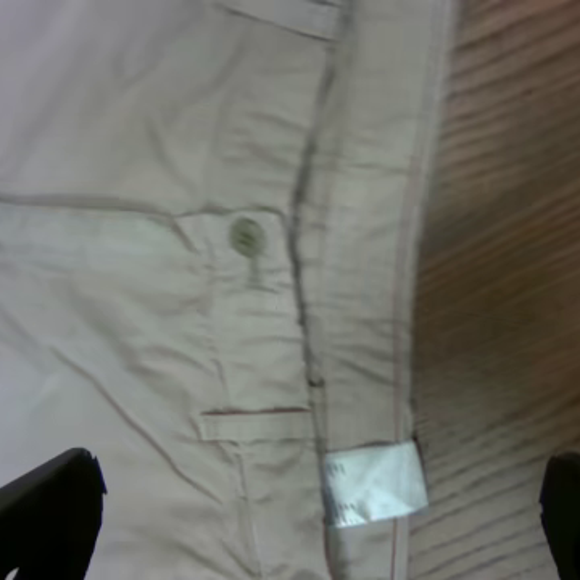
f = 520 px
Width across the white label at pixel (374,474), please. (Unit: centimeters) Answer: To grasp the white label at pixel (374,474), the gripper must open about 4.7 cm.
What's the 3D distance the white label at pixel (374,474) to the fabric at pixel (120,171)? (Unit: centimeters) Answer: In the real scene, the white label at pixel (374,474) and the fabric at pixel (120,171) are separated by 19.1 cm, point to point.
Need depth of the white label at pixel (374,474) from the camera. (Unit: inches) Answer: In camera coordinates, the white label at pixel (374,474) has a depth of 9.9 in.
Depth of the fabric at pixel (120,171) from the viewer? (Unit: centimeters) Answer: The fabric at pixel (120,171) sits 25.3 cm from the camera.
